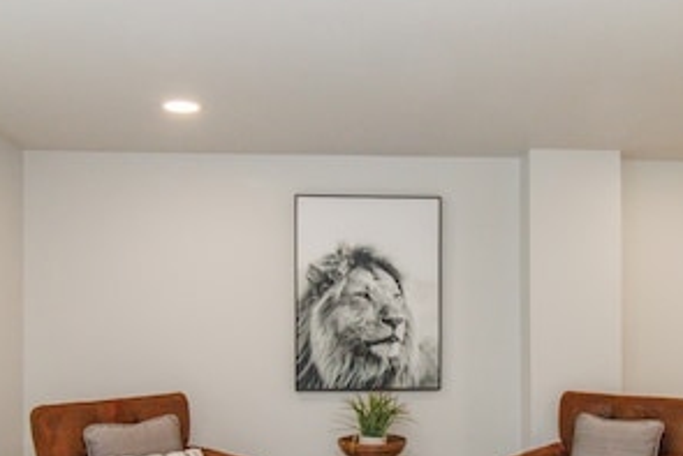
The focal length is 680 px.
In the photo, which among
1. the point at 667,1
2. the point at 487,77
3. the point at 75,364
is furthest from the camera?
the point at 75,364

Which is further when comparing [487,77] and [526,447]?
[526,447]

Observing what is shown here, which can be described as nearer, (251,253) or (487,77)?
(487,77)

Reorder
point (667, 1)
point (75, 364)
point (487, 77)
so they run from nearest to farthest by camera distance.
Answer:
point (667, 1) < point (487, 77) < point (75, 364)

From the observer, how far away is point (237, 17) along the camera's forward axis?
7.25ft

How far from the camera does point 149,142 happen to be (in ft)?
12.2

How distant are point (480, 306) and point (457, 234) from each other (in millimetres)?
436

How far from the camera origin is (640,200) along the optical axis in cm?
394

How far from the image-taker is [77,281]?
12.7 ft

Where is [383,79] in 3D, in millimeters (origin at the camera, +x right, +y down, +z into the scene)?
(170, -552, 2726)

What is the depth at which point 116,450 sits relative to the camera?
9.65 ft

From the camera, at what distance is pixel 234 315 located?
386cm

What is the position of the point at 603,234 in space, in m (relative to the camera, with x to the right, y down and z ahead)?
(1.44, 0.05, 3.67)

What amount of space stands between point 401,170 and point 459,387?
1.29m

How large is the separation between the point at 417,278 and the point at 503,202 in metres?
0.67

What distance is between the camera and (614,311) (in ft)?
11.8

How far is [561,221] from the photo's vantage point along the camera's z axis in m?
3.68

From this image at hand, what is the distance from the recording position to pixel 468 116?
10.4ft

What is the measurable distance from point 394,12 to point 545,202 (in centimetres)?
188

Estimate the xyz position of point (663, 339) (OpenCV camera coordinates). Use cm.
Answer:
(190, 66, 383)

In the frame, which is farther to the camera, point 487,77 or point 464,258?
point 464,258

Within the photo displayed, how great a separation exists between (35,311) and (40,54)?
70.4 inches

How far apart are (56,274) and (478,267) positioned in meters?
2.37
